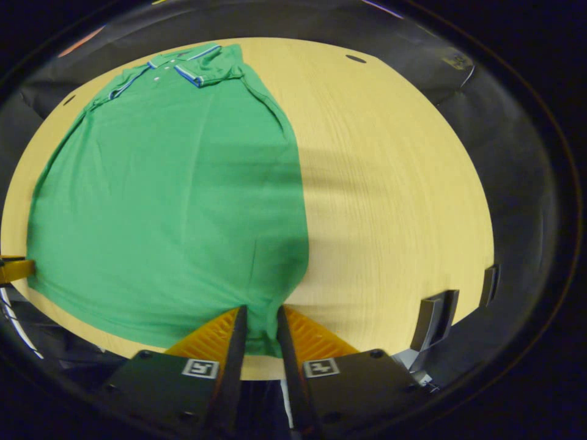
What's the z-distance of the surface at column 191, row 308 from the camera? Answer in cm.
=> Approx. 12.2cm.
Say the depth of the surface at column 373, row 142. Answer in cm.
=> Approx. 20.3cm.
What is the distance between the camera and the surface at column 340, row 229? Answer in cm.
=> Approx. 16.4cm.
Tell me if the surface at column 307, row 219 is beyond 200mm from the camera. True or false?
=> False.
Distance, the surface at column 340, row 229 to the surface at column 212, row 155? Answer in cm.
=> Approx. 13.7cm.
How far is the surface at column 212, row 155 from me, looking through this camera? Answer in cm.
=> Approx. 16.0cm.
